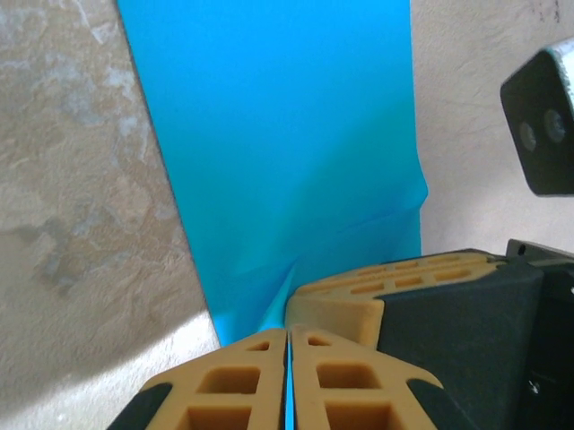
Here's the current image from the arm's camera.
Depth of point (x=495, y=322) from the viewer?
0.080 m
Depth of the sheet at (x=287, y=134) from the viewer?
0.106 m
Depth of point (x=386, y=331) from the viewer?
0.087 m
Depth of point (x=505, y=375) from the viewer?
0.080 m
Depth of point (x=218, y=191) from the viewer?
0.098 m
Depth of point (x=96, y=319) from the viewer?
0.087 m
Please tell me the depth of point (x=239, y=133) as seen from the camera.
0.098 m
